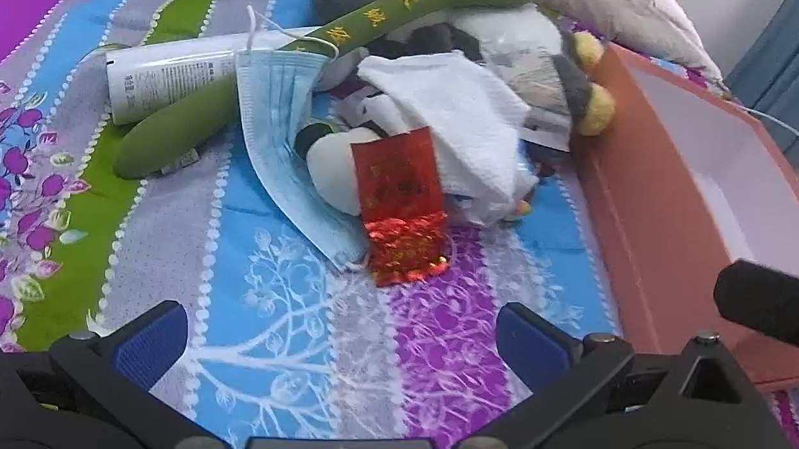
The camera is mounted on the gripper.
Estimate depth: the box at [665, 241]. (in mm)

The distance from the camera to the box at [665, 241] is 314 mm.

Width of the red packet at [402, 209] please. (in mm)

Side to side, the width of the red packet at [402, 209] is about 57 mm.

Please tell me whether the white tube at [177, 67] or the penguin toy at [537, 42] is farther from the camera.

In this photo, of the white tube at [177, 67] and the penguin toy at [537, 42], the more distant one is the penguin toy.

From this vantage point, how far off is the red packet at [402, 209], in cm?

The red packet at [402, 209] sits 31.4 cm from the camera.

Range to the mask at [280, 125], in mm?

The mask at [280, 125] is at a depth of 357 mm.

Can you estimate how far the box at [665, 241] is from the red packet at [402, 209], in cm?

The distance from the red packet at [402, 209] to the box at [665, 241] is 21.5 cm.

